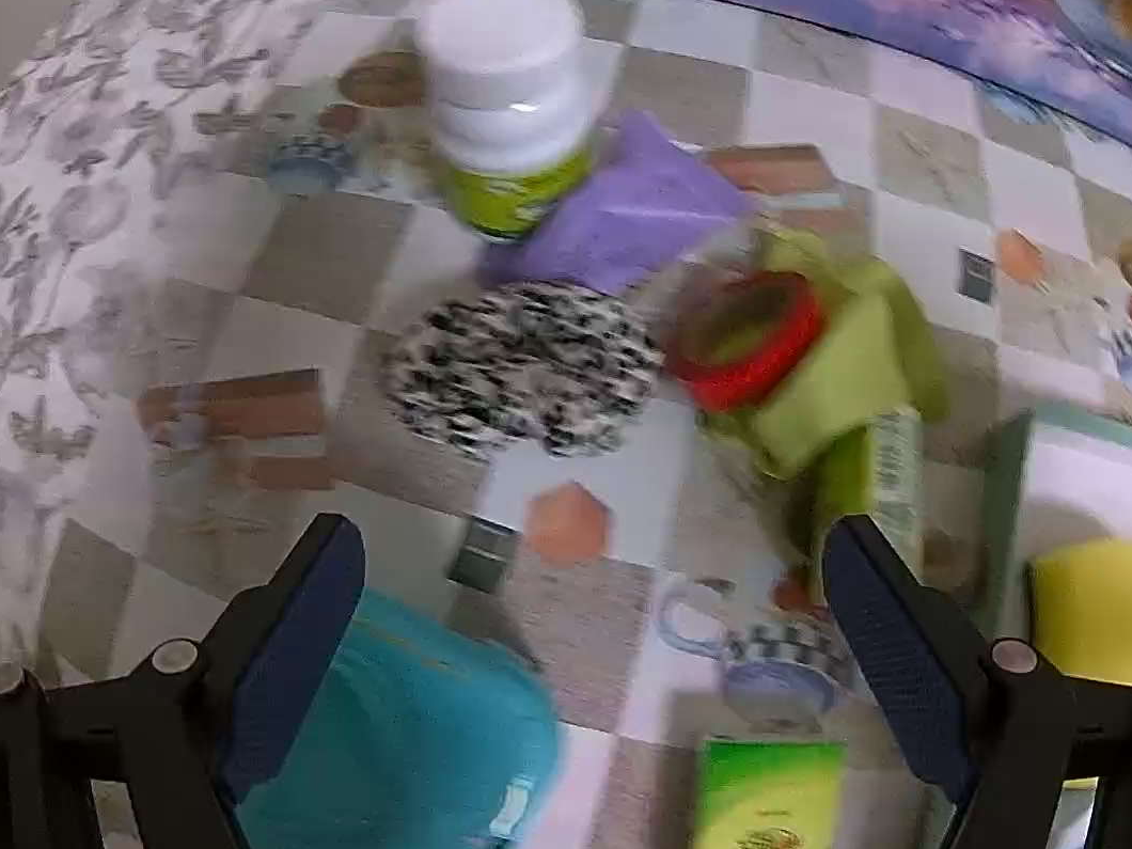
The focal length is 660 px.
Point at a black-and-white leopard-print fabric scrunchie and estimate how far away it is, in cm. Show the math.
Position in the image: (552, 361)
Opposite edges: (385, 370), (658, 367)
Size in the image = √((658 − 385)² + (370 − 367)²) = 273 px
True size ≈ 9.3 cm
Depth = focal length × true size ÷ size in the image = 660 × 9.3 ÷ 273 = 22.5 cm
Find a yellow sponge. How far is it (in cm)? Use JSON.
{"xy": [1104, 593], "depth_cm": 17.5}
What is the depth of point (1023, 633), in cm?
19.9
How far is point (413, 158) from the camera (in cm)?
28.9
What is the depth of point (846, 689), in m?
0.20
